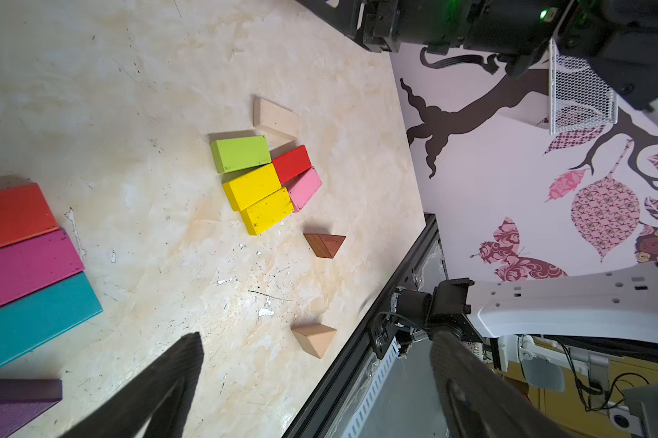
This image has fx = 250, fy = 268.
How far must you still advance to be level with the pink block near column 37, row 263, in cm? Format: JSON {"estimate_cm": 5.5}
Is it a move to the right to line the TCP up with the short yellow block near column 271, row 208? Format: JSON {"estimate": false}
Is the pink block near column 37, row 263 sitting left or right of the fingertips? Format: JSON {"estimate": "left"}
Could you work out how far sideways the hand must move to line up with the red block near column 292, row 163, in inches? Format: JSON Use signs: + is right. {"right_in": -1.0}
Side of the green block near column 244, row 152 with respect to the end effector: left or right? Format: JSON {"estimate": "left"}
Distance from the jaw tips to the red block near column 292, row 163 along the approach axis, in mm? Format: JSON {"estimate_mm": 235}
